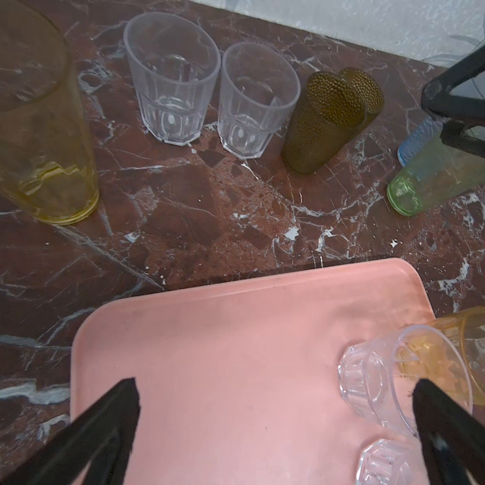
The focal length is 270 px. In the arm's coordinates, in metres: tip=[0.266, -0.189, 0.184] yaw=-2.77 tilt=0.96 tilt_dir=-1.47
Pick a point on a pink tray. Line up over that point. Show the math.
Pink tray: at (229, 352)
Spot straight below the gripper: (205, 387)
Error right in the image ≈ 0.020 m
Error up in the image ≈ 0.027 m
Image right, in the arm's axes = (cos(yaw), sin(yaw)) = (cos(-2.77), sin(-2.77)) = (-0.932, -0.363)
Image up, in the arm's axes = (-sin(yaw), cos(yaw)) = (0.363, -0.932)
Move = error right · image right + error up · image up = 0.020 · (-0.932, -0.363) + 0.027 · (0.363, -0.932) = (-0.009, -0.032) m
Target = tip + move = (0.266, -0.189) + (-0.009, -0.032) = (0.257, -0.221) m
Length of the move = √((-0.009)² + (-0.032)²) = 0.033 m
Already lined up (within 0.02 m)? 0.033 ≥ 0.02, so no
